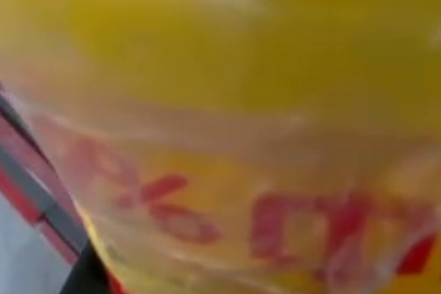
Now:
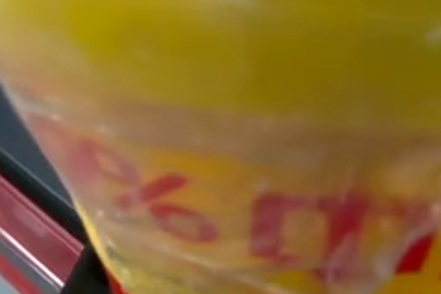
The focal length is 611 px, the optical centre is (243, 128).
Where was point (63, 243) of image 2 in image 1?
hidden
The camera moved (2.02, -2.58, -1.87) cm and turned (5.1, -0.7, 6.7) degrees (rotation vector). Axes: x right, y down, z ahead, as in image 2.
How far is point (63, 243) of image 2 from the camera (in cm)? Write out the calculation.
In image 1: hidden, so can't triangulate
Estimated depth ~ 30.1 cm
